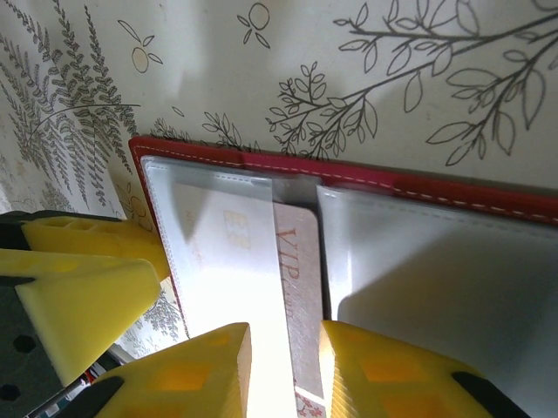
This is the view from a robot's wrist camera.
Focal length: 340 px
Could you estimate how far the spot at column 226, row 232 is from the camera?
4.5 inches
Of the pale pink VIP card @ column 298, row 279 and the spot at column 105, row 386, which lies nearer to the camera?
The spot at column 105, row 386
how far is the spot at column 52, row 110 from the spot at column 3, row 208 in real life
9.3 inches
What's the camera's distance to the spot at column 62, row 46?
5.4 inches
What's the camera's distance to the spot at column 52, row 110?
6.6 inches
what is distance of the spot at column 165, row 130 to the camera
4.6 inches
How far off is the spot at column 432, row 173 from whoever took this picture?
2.7 inches
How far does the spot at column 3, row 208 lie from the point of view of this shot?
13.1 inches
